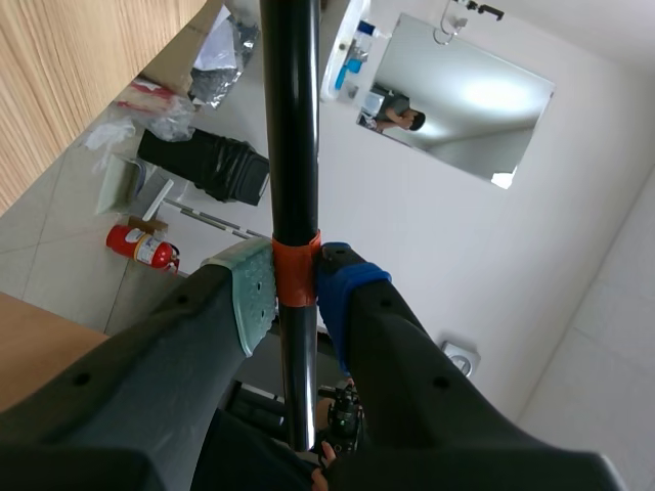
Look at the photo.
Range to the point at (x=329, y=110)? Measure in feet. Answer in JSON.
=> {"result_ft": 7.0}
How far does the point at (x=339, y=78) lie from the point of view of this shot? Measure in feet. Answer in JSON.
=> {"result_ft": 6.7}
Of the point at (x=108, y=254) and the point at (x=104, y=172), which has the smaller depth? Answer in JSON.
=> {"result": "point at (x=104, y=172)"}
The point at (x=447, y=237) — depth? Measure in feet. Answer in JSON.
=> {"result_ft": 7.5}
